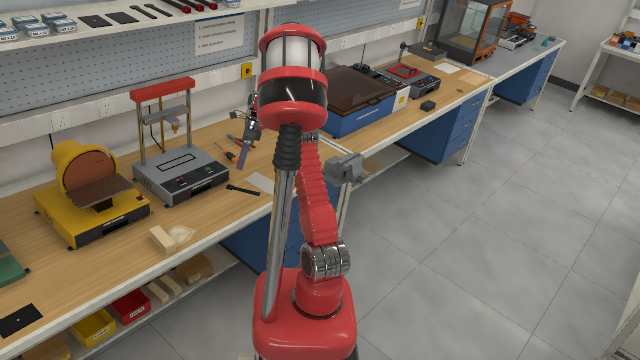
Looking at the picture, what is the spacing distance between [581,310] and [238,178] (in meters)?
2.232

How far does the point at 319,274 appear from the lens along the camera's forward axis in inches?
54.69

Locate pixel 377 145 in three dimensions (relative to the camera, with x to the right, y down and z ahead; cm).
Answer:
(30.9, -18.5, 252.6)

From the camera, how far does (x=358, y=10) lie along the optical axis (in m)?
3.077

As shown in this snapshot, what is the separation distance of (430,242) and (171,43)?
6.709 ft

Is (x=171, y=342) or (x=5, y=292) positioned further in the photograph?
(x=171, y=342)

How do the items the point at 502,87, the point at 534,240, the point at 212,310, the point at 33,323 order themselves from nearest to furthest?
the point at 33,323 < the point at 212,310 < the point at 534,240 < the point at 502,87

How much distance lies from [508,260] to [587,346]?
0.682 meters

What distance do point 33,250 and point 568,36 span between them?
6.131 metres

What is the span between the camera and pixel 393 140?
2.650 meters

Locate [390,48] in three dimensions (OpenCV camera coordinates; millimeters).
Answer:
(549, -1025, 3667)

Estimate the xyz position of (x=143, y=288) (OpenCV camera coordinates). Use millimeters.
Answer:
(-871, 535, 2321)

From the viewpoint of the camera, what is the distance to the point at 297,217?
7.484 feet

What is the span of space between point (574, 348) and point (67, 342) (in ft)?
8.446

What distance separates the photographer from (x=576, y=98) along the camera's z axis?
5295 mm

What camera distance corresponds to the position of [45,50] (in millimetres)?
1718

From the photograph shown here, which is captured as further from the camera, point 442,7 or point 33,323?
point 442,7

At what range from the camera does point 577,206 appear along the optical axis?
3787 mm

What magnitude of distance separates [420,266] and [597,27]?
4.365m

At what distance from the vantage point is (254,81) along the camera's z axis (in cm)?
261.9

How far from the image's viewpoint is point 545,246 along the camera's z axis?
10.853 ft

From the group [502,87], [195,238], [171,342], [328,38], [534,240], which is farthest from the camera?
[502,87]

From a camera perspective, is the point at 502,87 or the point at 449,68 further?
the point at 502,87
